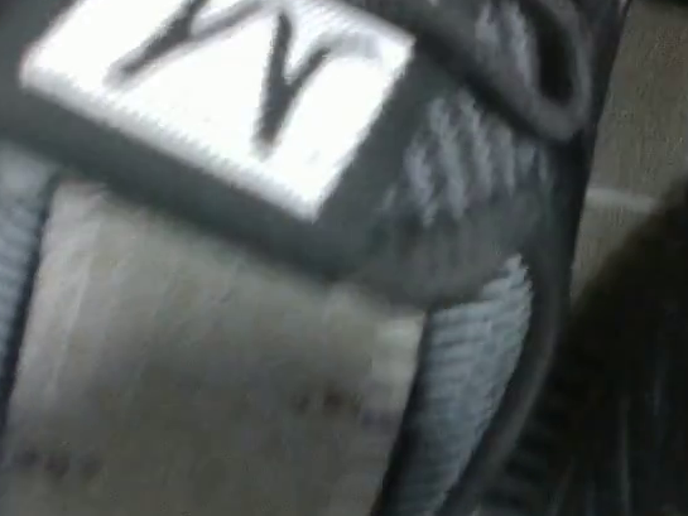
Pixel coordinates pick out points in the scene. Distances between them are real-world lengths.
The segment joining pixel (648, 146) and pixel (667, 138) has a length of 4mm.
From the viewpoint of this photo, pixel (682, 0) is 203mm away.
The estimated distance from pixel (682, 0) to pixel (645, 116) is 21mm.
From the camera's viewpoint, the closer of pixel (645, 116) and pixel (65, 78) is pixel (65, 78).
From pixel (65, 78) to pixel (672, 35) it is 137mm.
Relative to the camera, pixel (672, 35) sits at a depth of 204mm.
